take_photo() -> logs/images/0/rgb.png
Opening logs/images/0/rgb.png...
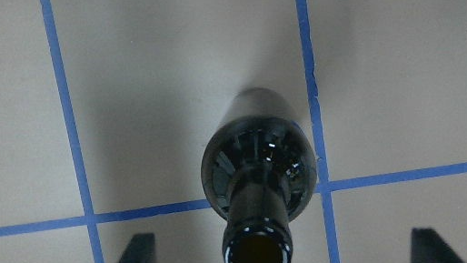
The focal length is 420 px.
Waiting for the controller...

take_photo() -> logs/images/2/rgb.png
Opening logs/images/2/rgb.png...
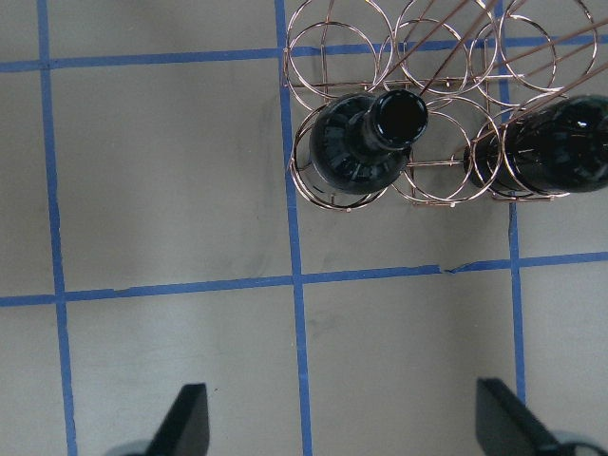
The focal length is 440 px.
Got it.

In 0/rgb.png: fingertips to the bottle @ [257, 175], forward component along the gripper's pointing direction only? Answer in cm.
6.5
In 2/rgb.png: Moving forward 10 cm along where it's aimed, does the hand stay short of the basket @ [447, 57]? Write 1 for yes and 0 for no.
1
